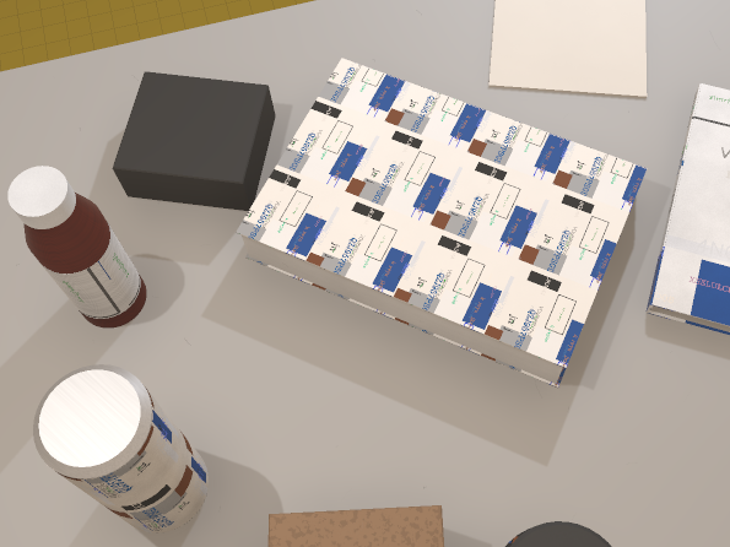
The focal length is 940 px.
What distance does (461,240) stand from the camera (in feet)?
1.85

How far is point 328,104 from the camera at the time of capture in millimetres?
613

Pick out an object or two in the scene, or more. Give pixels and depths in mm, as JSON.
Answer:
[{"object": "bottle", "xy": [77, 248], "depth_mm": 505}, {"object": "can", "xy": [120, 448], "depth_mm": 416}, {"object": "book", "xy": [444, 218], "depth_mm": 571}]

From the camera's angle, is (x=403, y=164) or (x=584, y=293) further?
(x=403, y=164)

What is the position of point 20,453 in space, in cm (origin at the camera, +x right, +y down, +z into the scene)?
(-20.1, 10.5, 55.7)

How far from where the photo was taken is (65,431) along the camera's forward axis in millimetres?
421

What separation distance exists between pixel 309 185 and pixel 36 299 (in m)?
0.19

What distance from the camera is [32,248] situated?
50.8 centimetres

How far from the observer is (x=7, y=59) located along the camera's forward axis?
183.8 cm

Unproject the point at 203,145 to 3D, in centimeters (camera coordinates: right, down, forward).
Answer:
(-10.3, -8.2, 60.2)

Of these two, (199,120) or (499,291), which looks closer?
(499,291)

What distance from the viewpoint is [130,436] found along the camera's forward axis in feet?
1.37

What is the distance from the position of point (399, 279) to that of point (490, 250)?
2.27 inches

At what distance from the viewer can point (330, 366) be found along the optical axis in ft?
1.87

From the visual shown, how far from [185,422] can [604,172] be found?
0.30 metres

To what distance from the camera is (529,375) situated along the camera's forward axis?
56.0 centimetres

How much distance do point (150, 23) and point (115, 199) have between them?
133.2 centimetres
